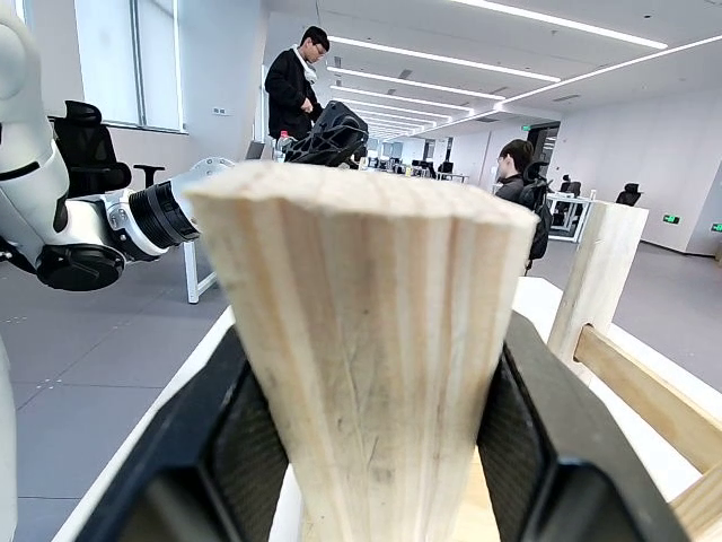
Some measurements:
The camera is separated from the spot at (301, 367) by 6.0 cm.
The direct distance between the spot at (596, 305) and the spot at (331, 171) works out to 23.8 cm.
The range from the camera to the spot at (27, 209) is 26.7 cm.
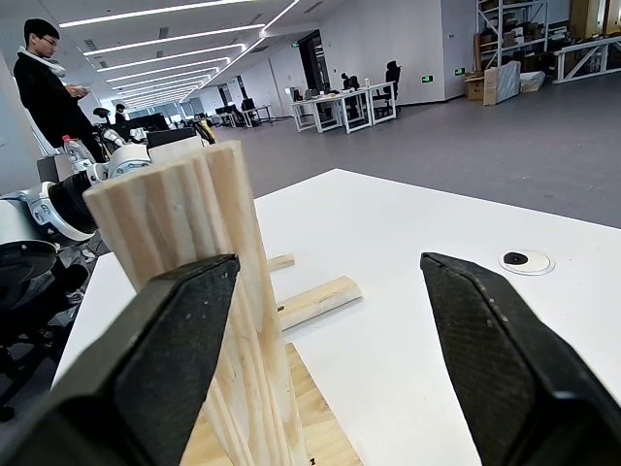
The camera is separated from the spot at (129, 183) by 8.6 cm.
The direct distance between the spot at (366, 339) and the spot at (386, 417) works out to 8.8 cm.
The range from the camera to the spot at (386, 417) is 24.7 cm.
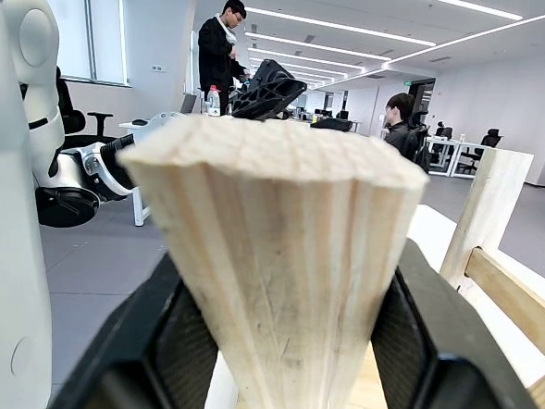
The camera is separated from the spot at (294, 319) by 6.4 cm.
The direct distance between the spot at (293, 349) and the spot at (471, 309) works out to 4.1 cm.
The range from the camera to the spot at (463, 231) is 26.5 cm.
